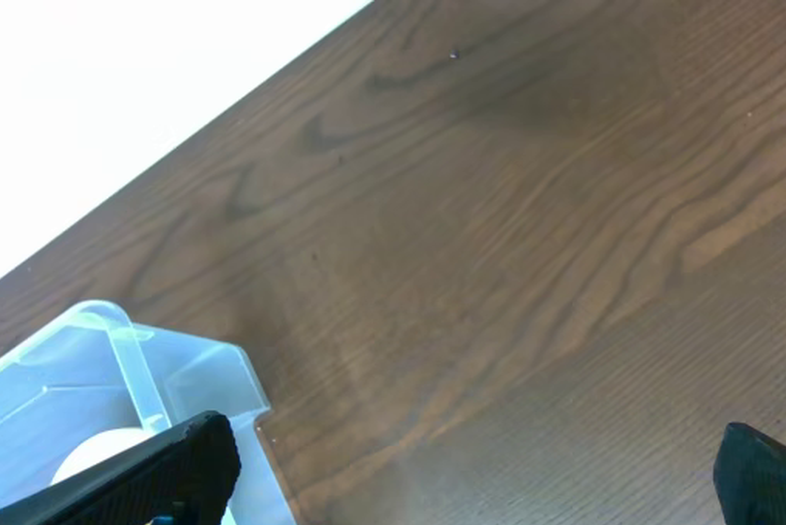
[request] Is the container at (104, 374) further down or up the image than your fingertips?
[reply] The container at (104, 374) is further up in the image.
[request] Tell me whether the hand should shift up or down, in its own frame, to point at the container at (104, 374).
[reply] Go down.
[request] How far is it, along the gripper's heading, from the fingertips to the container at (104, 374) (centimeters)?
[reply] 22.9 cm more.
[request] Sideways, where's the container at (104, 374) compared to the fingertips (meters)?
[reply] 0.270 m left, approximately.
